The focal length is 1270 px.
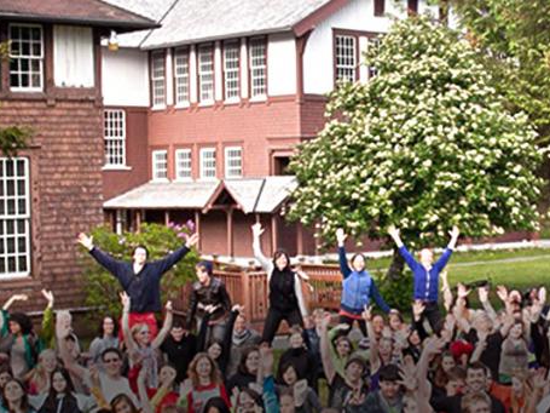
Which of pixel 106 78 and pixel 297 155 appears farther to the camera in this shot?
pixel 106 78

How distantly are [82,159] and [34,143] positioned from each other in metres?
0.93

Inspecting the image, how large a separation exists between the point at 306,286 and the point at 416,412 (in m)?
14.9

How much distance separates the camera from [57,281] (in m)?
23.0

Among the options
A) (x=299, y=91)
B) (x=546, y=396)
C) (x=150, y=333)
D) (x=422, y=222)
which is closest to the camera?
(x=546, y=396)

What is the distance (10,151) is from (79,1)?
22.3ft

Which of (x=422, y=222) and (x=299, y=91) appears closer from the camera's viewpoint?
(x=422, y=222)

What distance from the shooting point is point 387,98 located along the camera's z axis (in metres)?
23.8

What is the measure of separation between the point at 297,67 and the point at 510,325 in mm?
25261

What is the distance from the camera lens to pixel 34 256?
22.9 metres

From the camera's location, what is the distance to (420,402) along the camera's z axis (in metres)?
9.06

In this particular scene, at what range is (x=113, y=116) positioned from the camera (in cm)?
4136

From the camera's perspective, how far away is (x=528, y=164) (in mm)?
24172

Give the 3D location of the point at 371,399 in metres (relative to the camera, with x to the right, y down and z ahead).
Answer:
(0.70, 1.40, 9.23)

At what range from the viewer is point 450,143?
22665 mm

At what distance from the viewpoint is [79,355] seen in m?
11.1

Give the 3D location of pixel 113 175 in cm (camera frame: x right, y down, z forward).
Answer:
(-523, -102, 4154)

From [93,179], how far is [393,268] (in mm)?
5922

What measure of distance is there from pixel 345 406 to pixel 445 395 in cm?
79

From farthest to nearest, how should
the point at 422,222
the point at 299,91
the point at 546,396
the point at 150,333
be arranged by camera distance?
the point at 299,91, the point at 422,222, the point at 150,333, the point at 546,396

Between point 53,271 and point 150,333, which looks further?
point 53,271

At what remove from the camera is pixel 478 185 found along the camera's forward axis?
22453 mm

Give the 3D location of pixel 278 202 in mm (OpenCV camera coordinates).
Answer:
(100, -99, 34885)
